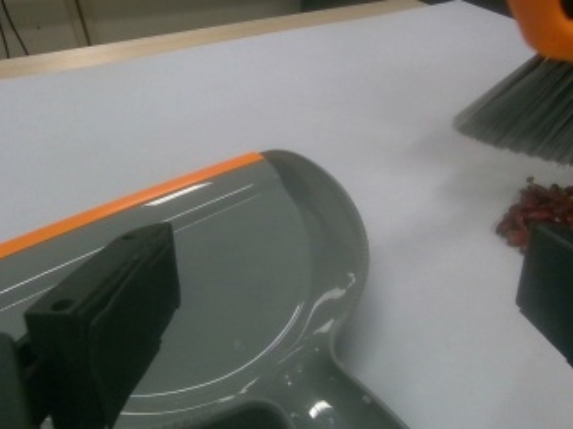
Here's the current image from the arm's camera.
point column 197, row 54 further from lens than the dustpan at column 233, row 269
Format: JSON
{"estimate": true}
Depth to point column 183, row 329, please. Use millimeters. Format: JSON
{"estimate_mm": 169}
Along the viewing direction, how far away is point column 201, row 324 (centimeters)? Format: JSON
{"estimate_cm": 17.2}
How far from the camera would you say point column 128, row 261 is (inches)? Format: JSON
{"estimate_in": 2.8}
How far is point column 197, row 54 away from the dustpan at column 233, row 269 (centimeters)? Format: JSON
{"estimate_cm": 27.4}
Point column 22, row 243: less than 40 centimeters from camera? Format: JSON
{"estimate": true}
